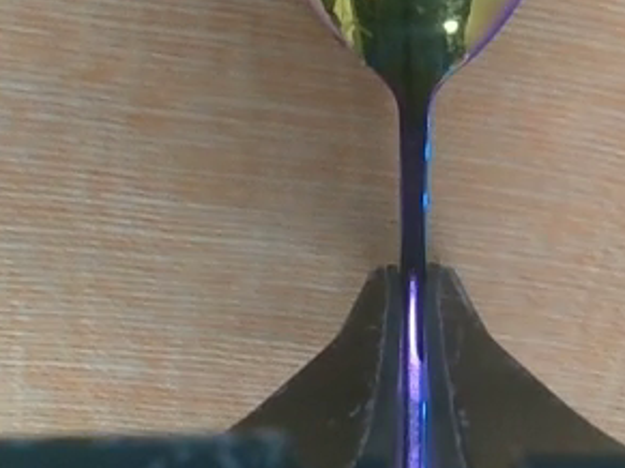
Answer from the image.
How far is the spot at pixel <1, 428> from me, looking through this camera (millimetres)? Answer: The depth is 169mm.
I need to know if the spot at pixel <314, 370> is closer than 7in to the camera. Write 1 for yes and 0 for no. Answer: 1
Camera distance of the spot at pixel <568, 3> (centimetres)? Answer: It's 13.2cm away.
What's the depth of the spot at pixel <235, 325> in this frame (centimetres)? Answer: The depth is 16.0cm.
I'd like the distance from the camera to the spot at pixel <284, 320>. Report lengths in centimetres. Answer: Maybe 15.9cm.
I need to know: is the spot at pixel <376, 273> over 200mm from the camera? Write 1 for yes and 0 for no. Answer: 0
